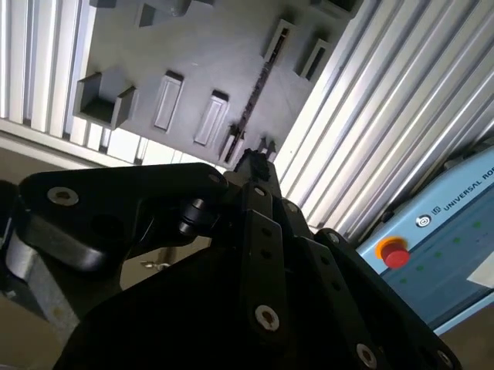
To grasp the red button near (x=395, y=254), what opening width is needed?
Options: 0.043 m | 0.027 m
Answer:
0.027 m
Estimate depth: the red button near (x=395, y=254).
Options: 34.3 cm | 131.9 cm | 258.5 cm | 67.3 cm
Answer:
34.3 cm
